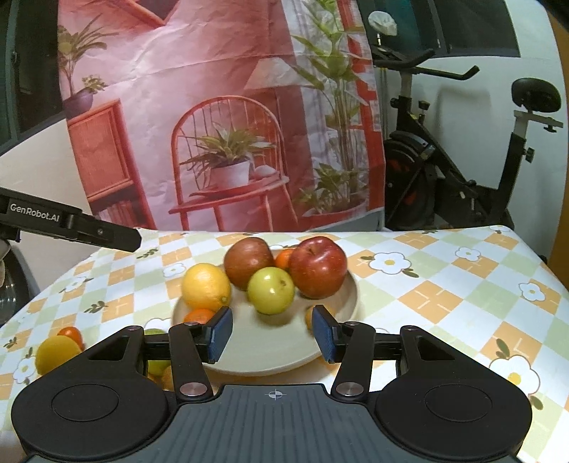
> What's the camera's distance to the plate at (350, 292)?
26.0 cm from the camera.
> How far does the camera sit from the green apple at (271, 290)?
25.3 cm, roughly.
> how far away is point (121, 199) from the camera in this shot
78.9 cm, roughly.
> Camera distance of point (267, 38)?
Depth: 75.0 cm.
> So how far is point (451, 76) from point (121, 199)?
roughly 149.7 cm
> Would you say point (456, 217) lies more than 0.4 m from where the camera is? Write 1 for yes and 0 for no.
1
